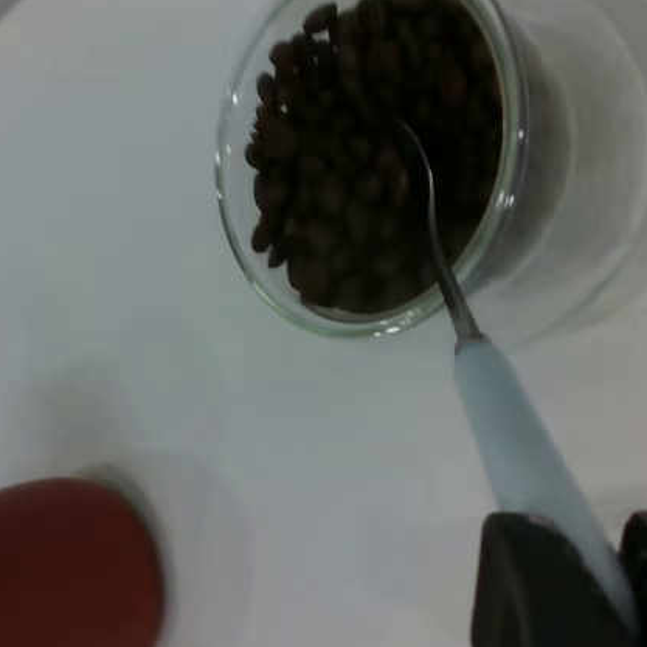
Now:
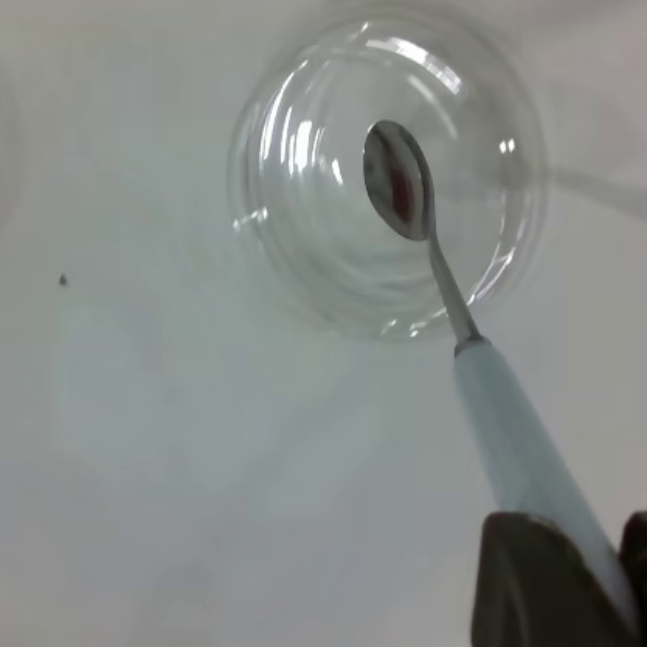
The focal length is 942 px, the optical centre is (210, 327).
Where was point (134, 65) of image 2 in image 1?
[377, 523]
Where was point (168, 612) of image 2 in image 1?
out of view
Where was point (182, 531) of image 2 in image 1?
out of view
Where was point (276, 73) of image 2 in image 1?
hidden
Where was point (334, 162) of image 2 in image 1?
out of view
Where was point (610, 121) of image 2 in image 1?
out of view
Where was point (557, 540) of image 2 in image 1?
on the gripper
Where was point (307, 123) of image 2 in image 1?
hidden
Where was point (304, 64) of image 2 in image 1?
hidden
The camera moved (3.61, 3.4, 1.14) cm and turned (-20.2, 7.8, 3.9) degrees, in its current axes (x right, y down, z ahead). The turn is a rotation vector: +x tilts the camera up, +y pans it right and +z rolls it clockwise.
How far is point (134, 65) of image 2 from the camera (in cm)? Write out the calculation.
Match in image 1: (377, 523)
Lens distortion: small
With the camera's turn undone = (377, 523) rotated by (20.2, -7.8, -3.9) degrees = (246, 179)
Disparity in y = 179 − 65 = 114 px
Pixels from centre = 179 − 327 = -148 px
Depth = (focal length × move down − pixels from centre × move ahead) / disparity = (942 × 3.4 − (-148) × 1.14) / 114 = (3202.8 − (-168.72)) / 114 = 3371.52 / 114 = 29.6 cm
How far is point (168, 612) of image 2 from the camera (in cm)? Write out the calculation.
Match in image 1: out of view, so can't triangulate
Estimated depth ≈ 38.5 cm
